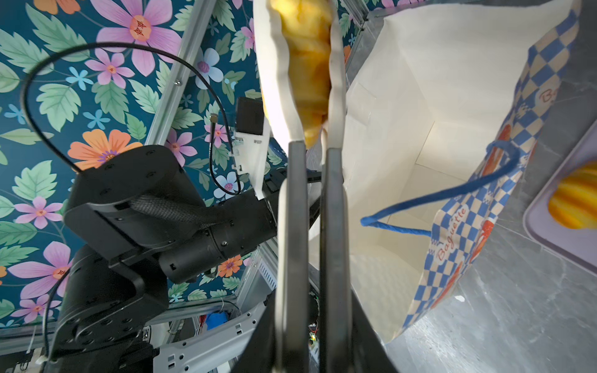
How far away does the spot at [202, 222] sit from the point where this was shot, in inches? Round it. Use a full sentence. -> Looking through the camera, the spot at [202, 222] is about 7 inches away.
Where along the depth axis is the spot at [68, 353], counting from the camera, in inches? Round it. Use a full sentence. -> The distance between the lens and the spot at [68, 353] is 6 inches.
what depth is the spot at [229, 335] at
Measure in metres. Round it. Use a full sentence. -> Along the camera's viewing axis, the spot at [229, 335] is 0.37 metres out.
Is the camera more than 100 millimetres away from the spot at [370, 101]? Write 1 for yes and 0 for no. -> 1
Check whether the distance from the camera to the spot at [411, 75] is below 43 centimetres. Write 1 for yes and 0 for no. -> 1
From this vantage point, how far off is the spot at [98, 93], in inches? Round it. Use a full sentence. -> The distance from the camera to the spot at [98, 93] is 16 inches.
